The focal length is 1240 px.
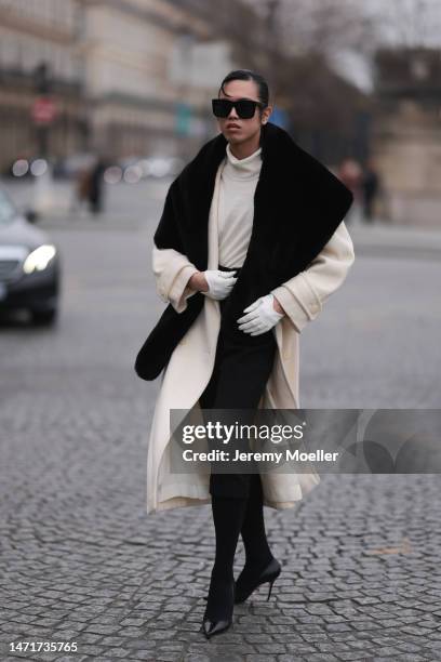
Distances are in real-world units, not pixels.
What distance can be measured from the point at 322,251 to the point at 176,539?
1.68 meters

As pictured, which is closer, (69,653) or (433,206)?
(69,653)

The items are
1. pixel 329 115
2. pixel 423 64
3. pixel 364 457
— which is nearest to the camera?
pixel 364 457

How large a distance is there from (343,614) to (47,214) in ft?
106

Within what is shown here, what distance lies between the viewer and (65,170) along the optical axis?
209 feet

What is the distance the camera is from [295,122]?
74.0 metres

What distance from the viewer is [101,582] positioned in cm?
456

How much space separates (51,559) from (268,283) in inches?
62.0

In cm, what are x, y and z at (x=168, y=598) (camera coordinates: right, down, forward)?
(-18, 94, 437)

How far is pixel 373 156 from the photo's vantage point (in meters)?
35.1

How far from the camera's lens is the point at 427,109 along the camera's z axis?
3225cm

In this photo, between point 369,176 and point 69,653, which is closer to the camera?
point 69,653

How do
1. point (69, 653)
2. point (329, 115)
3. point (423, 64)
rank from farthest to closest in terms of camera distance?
point (329, 115)
point (423, 64)
point (69, 653)

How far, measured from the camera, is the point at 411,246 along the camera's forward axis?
25391 millimetres

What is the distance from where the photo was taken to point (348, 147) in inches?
1400

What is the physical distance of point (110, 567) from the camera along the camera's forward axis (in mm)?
4754

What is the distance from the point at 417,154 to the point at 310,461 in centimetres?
3021

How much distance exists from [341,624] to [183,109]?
1570 inches

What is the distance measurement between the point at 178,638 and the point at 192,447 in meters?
0.61

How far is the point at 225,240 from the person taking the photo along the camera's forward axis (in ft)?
13.2

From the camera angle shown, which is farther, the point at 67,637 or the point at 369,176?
the point at 369,176

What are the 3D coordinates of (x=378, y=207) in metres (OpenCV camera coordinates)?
(4.42, -3.46, 34.72)

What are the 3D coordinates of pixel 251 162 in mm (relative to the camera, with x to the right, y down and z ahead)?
(99, -542, 4012)
